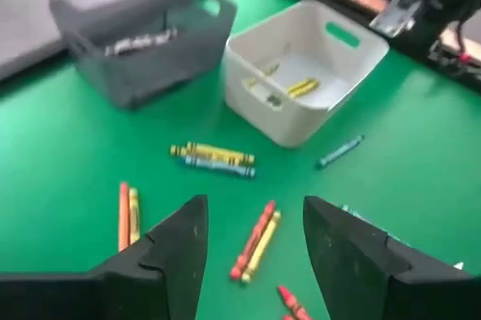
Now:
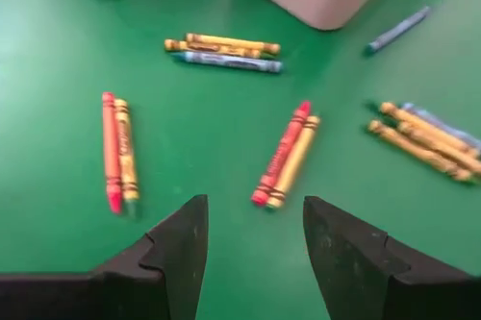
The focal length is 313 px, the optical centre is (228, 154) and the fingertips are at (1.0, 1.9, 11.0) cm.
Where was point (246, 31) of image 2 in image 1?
[230, 144]
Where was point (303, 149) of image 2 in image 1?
[269, 237]
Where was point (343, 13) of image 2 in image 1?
[301, 138]
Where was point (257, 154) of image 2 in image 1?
[235, 239]
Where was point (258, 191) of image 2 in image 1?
[235, 268]
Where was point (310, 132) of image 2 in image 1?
[274, 224]
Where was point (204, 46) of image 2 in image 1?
[199, 153]
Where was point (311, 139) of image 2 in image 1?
[274, 230]
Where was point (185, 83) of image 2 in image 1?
[183, 181]
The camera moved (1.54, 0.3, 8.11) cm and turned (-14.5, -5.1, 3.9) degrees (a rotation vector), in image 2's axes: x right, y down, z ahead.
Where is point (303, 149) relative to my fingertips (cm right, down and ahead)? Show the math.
Same point in image 1: (269, 237)
Lens distortion: small
With the camera's turn undone = (269, 237) rotated by (14.5, 5.1, -3.9) degrees = (299, 153)
Disparity in x = 299 - 303 = -4 px, too small to triangulate
Estimated depth: about 22.5 cm
Right of the camera = (x - centre x) * depth / focal length = (303 - 228) * 22.5 / 313 = 5.4 cm
Down from the camera = (y - centre y) * depth / focal length = (149 - 154) * 22.5 / 313 = -0.4 cm
Offset = (right, down, depth) - fingertips = (5.4, -0.4, 22.5) - (1.0, 1.9, 11.0) = (4.4, -2.3, 11.5) cm
Between the fingers? no
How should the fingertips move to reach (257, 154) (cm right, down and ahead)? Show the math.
Same point in image 1: (235, 239)
Lens distortion: small
With the camera's turn undone = (235, 239) rotated by (14.5, 5.1, -3.9) degrees = (265, 156)
Disparity in x = 265 - 257 = 8 px, too small to triangulate
Estimated depth: about 22.9 cm
Right of the camera = (x - centre x) * depth / focal length = (257 - 228) * 22.9 / 313 = 2.1 cm
Down from the camera = (y - centre y) * depth / focal length = (154 - 154) * 22.9 / 313 = 0.0 cm
Offset = (right, down, depth) - fingertips = (2.1, 0.0, 22.9) - (1.0, 1.9, 11.0) = (1.1, -1.9, 11.9) cm
Between the fingers? no
